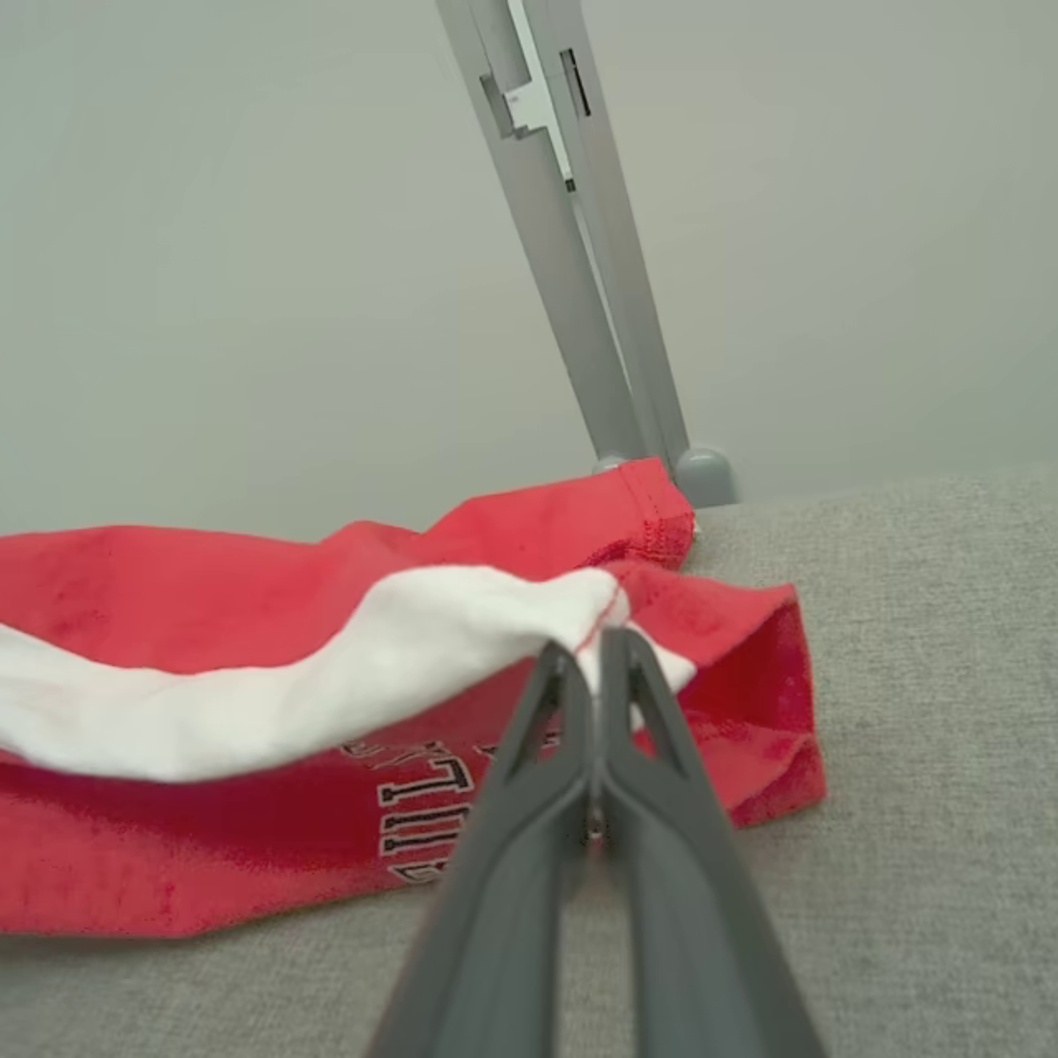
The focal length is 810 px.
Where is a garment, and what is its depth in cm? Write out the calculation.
Position in the image: (5, 827)
Edges: (143, 528), (188, 935)
Size in pixels = sqrt((188 - 143)^2 + (935 - 528)^2) = 409 px
True size: about 10.4 cm
Distance from the camera = focal length * true size / size in pixels = 810 * 10.4 / 409 = 20.6 cm
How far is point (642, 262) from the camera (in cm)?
51.9
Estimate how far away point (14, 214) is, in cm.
61.4
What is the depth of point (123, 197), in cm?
58.2
